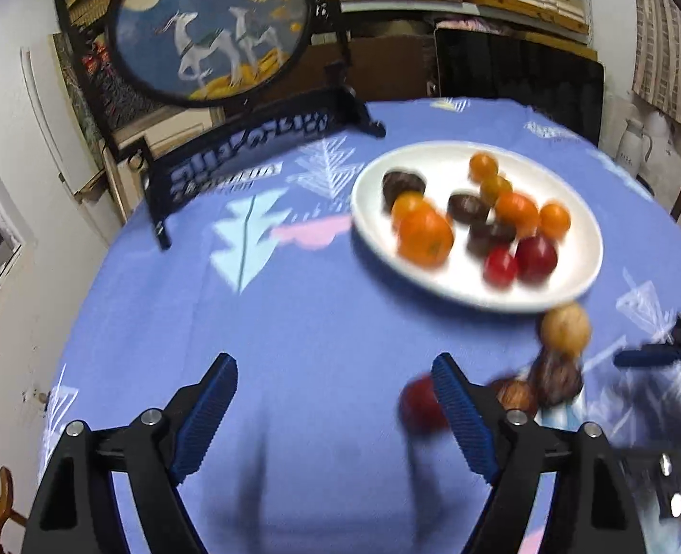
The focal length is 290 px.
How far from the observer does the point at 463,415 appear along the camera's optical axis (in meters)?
0.082

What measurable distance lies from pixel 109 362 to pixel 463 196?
38.6 cm

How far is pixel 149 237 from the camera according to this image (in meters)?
0.354

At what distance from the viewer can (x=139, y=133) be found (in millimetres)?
929

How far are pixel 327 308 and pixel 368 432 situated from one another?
10.2cm

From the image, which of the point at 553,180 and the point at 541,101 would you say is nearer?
the point at 553,180

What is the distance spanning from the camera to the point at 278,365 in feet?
0.666

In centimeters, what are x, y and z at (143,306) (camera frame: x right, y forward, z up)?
(-21.0, 26.2, -3.1)

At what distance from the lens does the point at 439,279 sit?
22.3cm

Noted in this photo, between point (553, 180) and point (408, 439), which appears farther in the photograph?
point (553, 180)

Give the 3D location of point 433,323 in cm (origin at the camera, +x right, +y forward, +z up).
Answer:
(6.9, 20.9, -3.4)

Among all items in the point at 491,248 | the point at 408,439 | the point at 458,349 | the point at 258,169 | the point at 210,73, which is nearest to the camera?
the point at 408,439

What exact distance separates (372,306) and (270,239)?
5.35 inches

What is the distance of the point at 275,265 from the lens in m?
0.273

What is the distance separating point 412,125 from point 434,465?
518mm

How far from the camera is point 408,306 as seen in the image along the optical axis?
0.222m

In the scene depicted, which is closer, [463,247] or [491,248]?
[491,248]

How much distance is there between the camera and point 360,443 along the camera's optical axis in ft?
0.521

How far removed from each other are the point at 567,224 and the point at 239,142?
0.436 meters

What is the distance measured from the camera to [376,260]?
10.18 inches

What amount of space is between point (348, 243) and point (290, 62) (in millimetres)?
313

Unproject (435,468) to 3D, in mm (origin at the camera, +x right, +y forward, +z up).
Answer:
(57, 140, -113)

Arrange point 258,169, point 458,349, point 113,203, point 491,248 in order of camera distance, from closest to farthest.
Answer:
point 458,349
point 491,248
point 258,169
point 113,203
